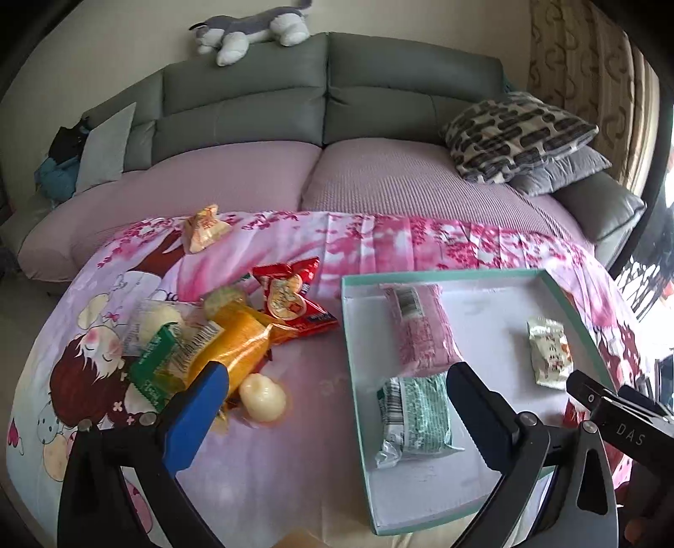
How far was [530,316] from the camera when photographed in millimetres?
252

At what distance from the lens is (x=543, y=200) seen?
480mm

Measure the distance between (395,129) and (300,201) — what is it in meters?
0.537

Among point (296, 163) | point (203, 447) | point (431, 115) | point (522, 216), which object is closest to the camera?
point (203, 447)

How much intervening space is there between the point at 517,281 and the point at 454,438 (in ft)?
0.745

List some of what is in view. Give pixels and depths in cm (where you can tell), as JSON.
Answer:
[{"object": "pale jelly", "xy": [263, 396], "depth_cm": 17.4}, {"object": "cream packet", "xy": [550, 352], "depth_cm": 19.4}, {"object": "lone orange-white snack", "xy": [204, 227], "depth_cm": 32.6}, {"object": "green packet", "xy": [415, 415], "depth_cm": 16.2}, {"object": "plush toy", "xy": [252, 31]}, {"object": "pink packet", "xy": [421, 328], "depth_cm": 20.5}]

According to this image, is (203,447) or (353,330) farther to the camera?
(353,330)

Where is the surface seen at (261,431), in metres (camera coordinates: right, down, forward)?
(-0.060, 0.114, 0.181)

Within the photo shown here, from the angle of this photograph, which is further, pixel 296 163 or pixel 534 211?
pixel 296 163

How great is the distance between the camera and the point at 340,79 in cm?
76.0

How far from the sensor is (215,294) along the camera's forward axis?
257 millimetres

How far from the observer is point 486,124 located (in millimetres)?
466

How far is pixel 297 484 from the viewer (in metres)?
0.151

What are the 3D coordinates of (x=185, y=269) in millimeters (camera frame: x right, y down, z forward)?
(-200, -27, 302)

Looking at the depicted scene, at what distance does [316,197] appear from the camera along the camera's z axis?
489 mm

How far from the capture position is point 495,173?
478mm

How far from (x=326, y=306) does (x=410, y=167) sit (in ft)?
1.453

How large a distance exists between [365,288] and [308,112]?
842 millimetres
